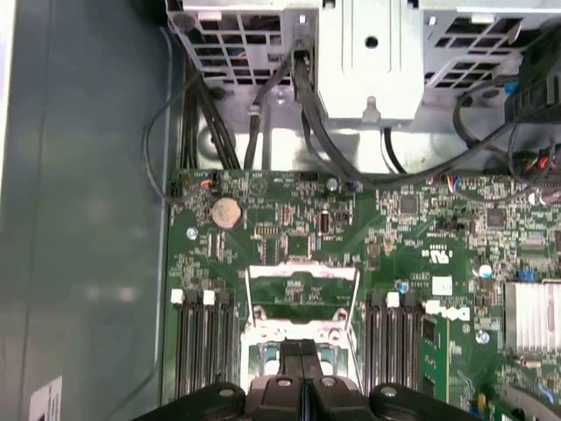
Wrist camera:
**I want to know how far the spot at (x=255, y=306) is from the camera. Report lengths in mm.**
232

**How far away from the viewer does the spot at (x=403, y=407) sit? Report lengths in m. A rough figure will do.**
0.09

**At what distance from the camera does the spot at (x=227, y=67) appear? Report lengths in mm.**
224

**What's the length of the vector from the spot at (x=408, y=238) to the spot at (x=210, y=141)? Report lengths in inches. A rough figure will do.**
6

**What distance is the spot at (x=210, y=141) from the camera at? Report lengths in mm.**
256

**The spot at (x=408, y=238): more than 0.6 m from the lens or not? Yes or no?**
No

